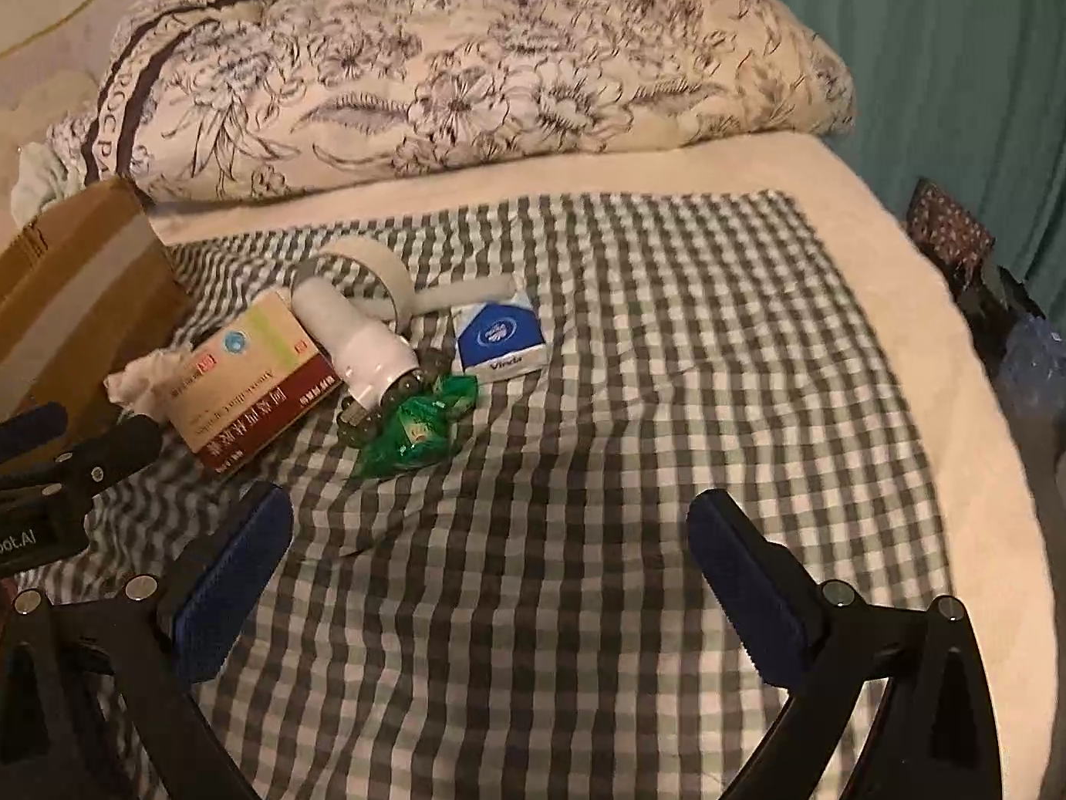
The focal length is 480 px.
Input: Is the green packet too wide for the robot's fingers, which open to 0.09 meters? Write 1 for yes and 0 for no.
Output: 0
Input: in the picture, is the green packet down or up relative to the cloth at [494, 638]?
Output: Up
